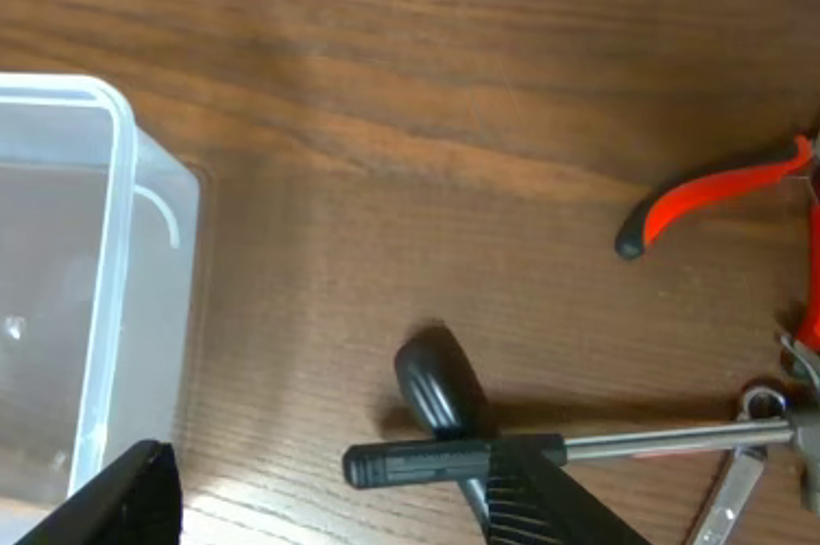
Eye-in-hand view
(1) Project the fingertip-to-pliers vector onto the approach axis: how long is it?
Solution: 7.5 in from the fingertips.
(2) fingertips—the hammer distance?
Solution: Something like 9.3 in.
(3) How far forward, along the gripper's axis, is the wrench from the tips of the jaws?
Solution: Around 5.8 in forward.
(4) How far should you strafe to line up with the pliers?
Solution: Looks like 7.5 in to the right.
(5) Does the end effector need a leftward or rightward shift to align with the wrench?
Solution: The answer is right.
